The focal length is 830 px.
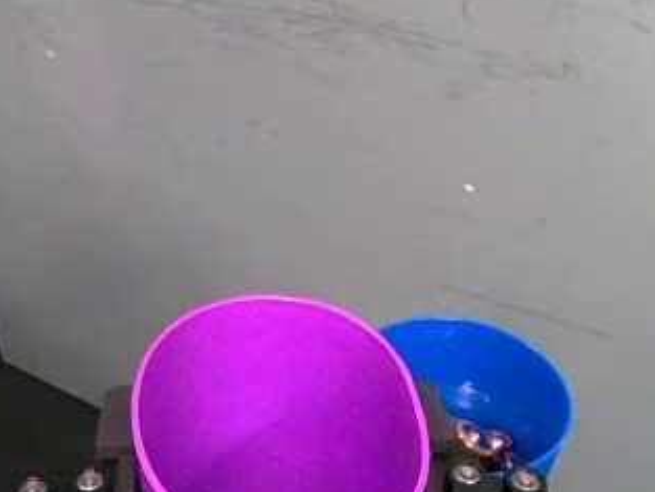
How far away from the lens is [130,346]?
0.913m

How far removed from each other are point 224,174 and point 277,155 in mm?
62

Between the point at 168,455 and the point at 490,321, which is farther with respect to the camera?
the point at 490,321

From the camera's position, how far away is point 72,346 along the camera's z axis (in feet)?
3.200

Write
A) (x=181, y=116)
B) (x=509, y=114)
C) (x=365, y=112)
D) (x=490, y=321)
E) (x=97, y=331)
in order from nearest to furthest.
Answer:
(x=509, y=114)
(x=365, y=112)
(x=490, y=321)
(x=181, y=116)
(x=97, y=331)

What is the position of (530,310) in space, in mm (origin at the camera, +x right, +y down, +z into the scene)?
(143, 45, 625)

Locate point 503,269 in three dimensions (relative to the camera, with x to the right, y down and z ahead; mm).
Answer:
(123, 15, 616)

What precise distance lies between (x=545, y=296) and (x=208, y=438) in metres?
0.472

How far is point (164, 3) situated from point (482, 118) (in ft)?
0.874

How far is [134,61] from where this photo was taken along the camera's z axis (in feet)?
2.241

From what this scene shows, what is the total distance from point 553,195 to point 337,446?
427 mm

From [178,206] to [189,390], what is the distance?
1.963ft

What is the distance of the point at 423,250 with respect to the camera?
642 mm

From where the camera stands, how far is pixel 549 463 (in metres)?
0.229

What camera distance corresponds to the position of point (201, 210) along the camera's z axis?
0.739m

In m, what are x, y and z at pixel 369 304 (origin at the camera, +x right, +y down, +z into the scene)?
(0.032, 0.047, 0.699)

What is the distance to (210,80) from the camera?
2.146ft

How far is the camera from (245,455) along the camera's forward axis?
17.7cm

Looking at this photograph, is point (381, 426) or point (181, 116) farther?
point (181, 116)

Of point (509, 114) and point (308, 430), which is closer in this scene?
point (308, 430)

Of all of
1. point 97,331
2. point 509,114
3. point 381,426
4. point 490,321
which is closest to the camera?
point 381,426

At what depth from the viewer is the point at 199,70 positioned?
655 mm

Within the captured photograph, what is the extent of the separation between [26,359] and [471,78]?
743 millimetres
